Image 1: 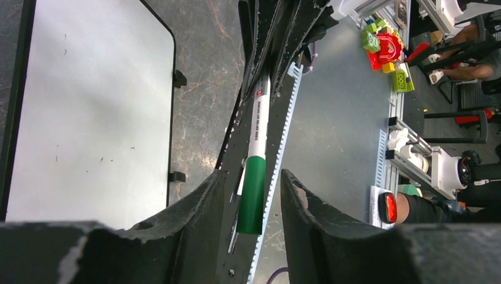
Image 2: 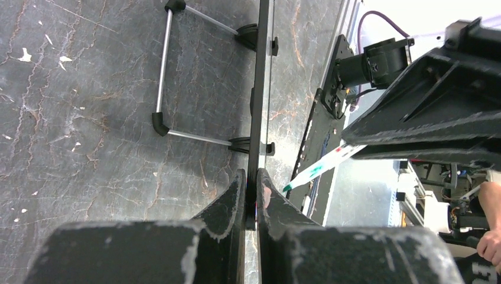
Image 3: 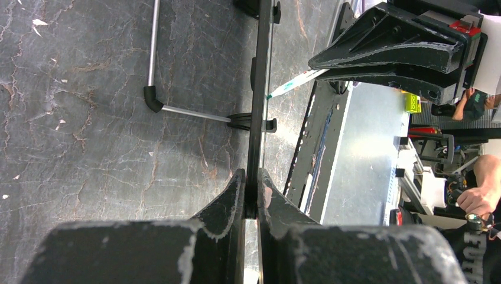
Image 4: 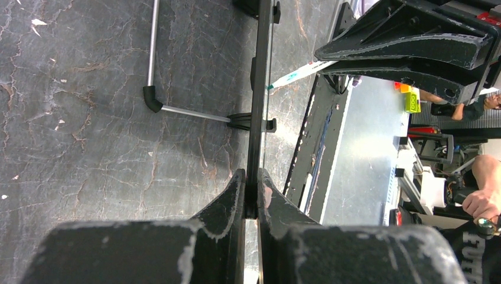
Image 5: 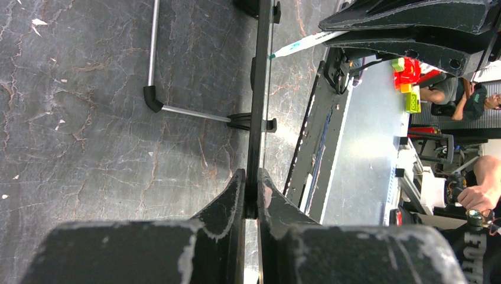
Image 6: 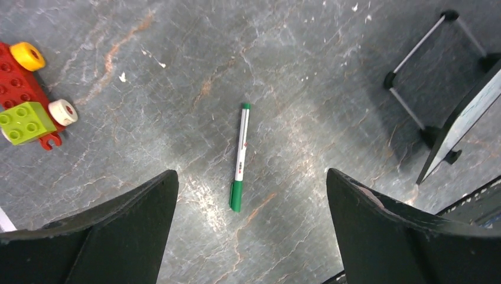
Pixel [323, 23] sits 340 millimetres from the camera.
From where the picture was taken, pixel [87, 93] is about 291 millimetres away.
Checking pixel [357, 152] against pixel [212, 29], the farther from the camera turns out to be pixel [357, 152].
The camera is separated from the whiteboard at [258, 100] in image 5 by 119 millimetres.
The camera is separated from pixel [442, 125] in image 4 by 4140 millimetres.
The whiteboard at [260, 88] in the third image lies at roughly 120 millimetres from the camera.
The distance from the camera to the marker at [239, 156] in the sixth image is 328 millimetres.
